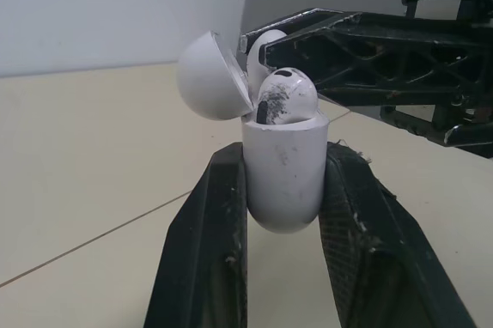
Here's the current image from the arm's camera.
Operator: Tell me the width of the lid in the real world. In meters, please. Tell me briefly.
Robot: Approximately 0.015 m.
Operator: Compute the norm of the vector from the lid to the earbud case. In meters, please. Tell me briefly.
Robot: Roughly 0.027 m.
